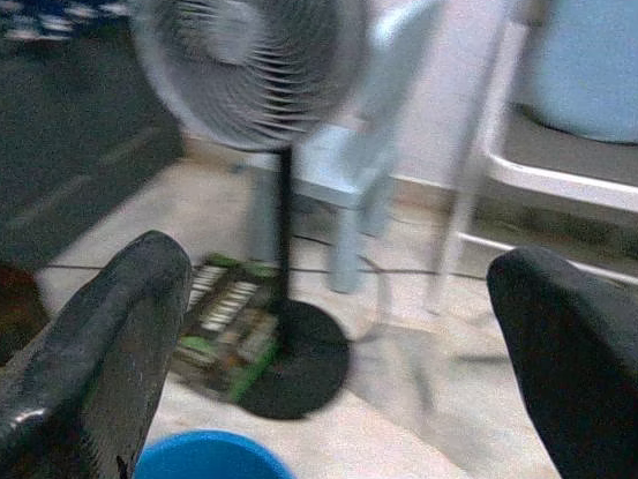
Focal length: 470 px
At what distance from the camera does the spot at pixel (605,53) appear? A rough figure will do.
~85 cm
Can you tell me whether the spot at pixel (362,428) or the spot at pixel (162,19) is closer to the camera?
The spot at pixel (162,19)
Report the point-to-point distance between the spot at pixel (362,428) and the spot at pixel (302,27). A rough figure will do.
~67 cm
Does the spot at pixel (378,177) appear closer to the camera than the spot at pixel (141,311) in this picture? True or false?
False
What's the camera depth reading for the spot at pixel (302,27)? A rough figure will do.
~46 cm
